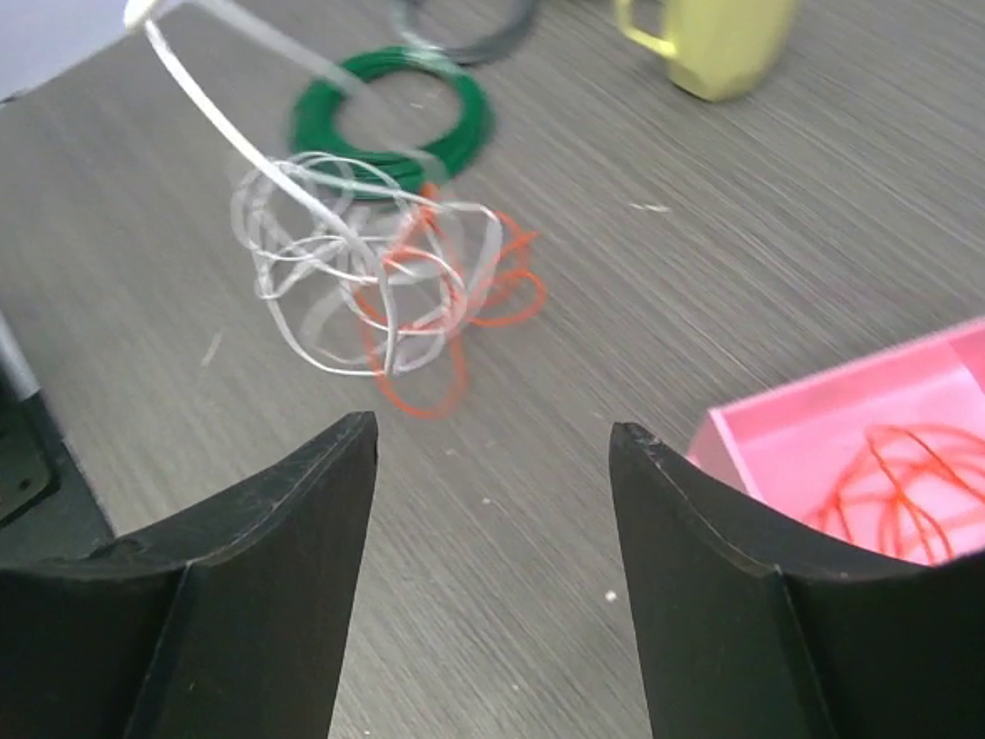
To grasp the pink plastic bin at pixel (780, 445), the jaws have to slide right.
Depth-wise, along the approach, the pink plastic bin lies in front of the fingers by 10.5 cm.
